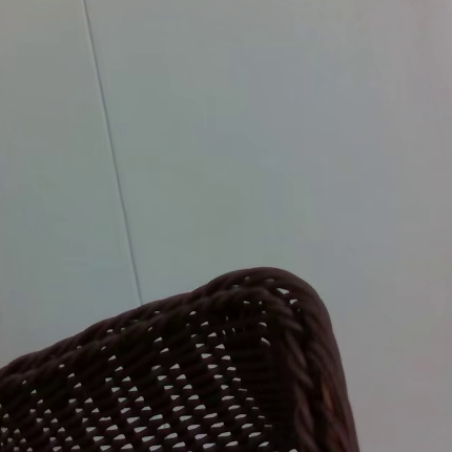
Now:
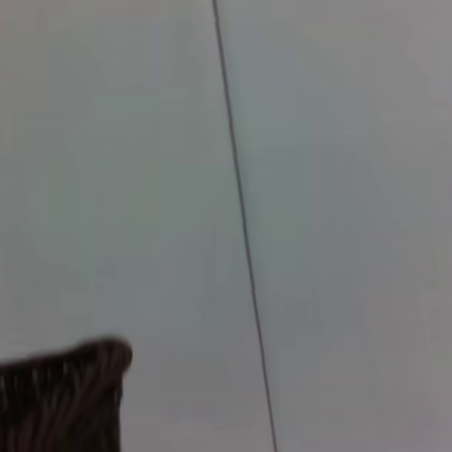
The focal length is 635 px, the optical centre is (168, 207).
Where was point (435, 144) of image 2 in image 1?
out of view
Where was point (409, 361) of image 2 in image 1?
out of view
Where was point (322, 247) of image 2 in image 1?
out of view
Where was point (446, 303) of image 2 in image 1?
out of view
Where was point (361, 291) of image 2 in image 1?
out of view
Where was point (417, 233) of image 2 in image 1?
out of view
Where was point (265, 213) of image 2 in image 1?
out of view
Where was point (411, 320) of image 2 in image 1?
out of view
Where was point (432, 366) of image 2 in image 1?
out of view
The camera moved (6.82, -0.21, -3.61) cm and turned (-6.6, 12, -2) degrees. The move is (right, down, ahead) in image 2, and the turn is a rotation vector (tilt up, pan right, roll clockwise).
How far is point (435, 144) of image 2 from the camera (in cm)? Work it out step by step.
Same point in image 1: out of view, so can't triangulate
Depth by eye ≈ 38.4 cm
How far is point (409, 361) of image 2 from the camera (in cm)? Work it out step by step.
Same point in image 1: out of view, so can't triangulate
Depth by eye ≈ 40.5 cm
